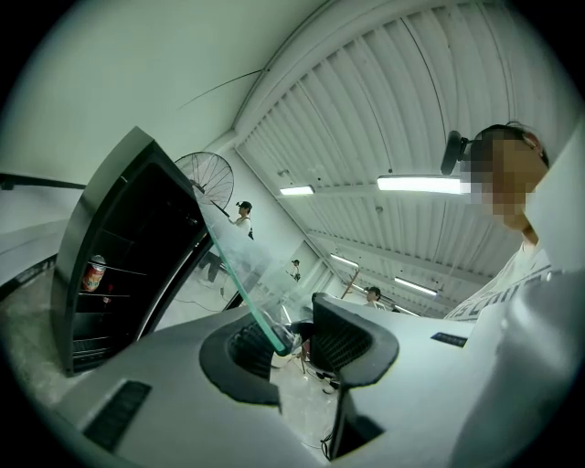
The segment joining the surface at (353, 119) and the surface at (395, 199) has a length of 4.3 feet.
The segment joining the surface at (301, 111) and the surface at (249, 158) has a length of 7.4 feet.
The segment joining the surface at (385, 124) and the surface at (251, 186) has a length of 11.1 feet.
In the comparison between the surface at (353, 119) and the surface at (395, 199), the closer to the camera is the surface at (353, 119).
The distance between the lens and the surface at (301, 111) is 5.3 feet.
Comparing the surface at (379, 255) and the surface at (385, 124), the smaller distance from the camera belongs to the surface at (385, 124).
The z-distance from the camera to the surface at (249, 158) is 11.2 feet.
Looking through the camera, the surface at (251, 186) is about 12.1 feet away.
